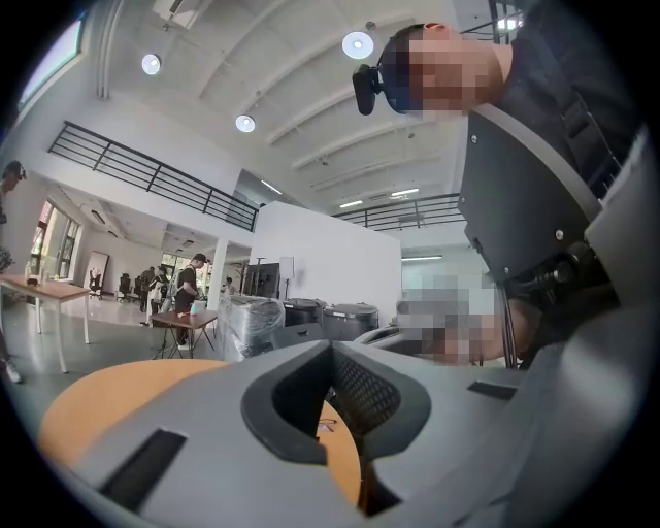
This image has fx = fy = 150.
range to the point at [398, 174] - 513.7 cm
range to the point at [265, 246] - 402.9 cm
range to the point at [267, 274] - 329.2 cm
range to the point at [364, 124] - 373.3 cm
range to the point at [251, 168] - 464.6 cm
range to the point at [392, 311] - 224.9 cm
